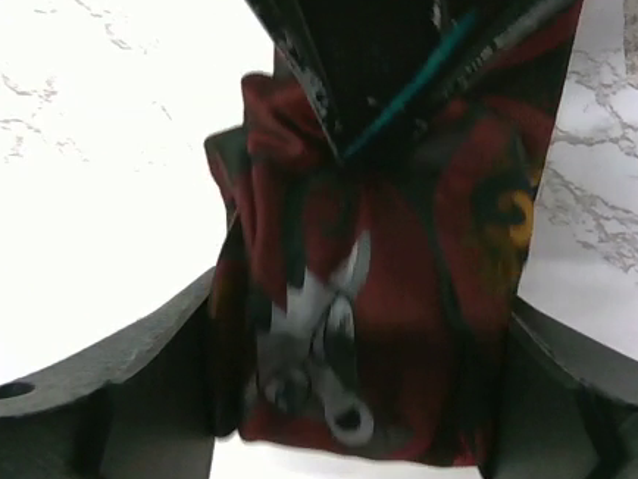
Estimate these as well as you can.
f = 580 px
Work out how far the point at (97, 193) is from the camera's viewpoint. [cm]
Estimated at 17.0 cm.
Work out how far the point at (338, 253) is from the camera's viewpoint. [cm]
Estimated at 11.0 cm.
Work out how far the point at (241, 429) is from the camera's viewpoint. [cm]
Estimated at 12.0 cm.
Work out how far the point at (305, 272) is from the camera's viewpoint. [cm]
Estimated at 11.1 cm.
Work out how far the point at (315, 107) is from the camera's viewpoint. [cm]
Estimated at 10.2 cm.
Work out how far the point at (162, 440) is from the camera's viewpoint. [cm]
Estimated at 9.7 cm.
